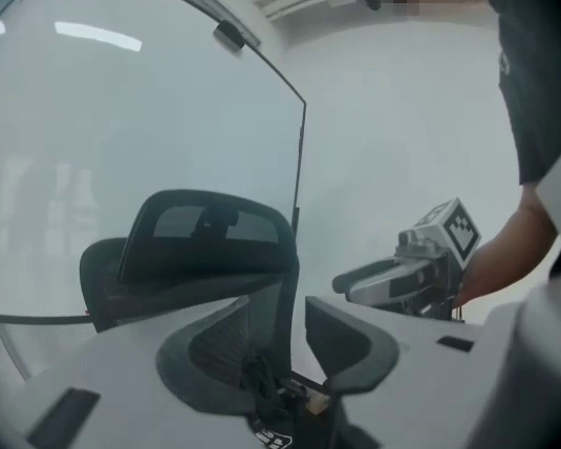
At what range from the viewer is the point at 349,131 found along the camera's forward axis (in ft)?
2.55

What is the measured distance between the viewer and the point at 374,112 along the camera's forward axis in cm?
70.0

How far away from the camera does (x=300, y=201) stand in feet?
3.01

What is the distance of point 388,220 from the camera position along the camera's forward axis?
676 millimetres

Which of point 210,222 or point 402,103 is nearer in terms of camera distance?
point 210,222

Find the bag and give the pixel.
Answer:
(279, 440)

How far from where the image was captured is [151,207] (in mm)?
206

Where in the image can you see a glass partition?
[151, 108]

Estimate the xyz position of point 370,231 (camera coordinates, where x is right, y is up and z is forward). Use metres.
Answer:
(0.440, -0.035, 0.716)

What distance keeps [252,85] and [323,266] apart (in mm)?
884

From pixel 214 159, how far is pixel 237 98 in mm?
232

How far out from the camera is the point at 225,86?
377 millimetres

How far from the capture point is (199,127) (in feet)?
1.16

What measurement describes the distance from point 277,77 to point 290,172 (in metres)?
0.44

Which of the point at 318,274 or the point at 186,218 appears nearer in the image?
the point at 186,218

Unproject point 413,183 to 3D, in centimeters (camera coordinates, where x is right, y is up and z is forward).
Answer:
(64.0, 19.5, 61.9)

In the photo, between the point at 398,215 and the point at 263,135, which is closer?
the point at 263,135

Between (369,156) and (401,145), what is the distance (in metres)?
0.18

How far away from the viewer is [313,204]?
87.9 centimetres
